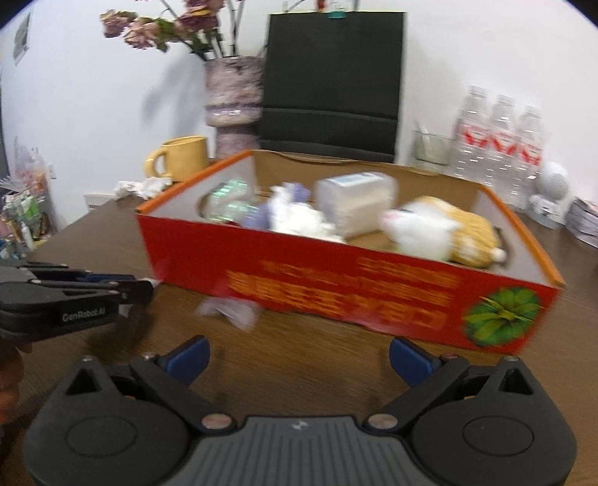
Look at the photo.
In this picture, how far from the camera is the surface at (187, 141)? Approx. 54.6 centimeters.
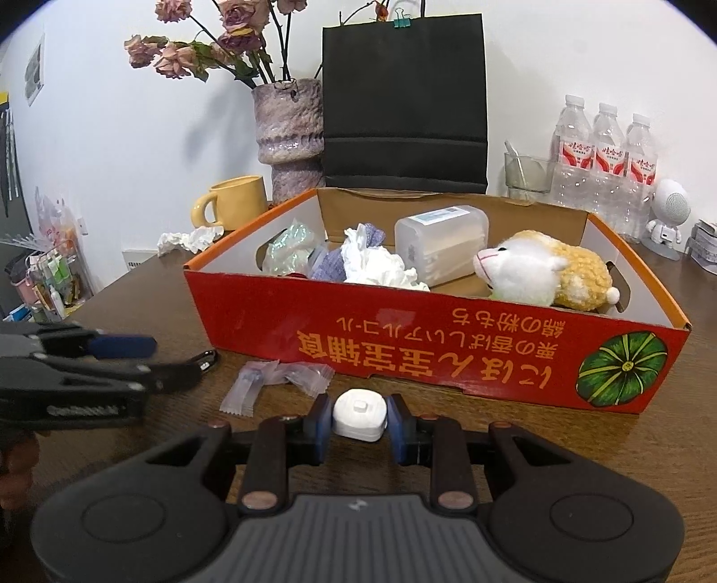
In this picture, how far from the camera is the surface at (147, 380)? Approx. 14.2 centimeters.
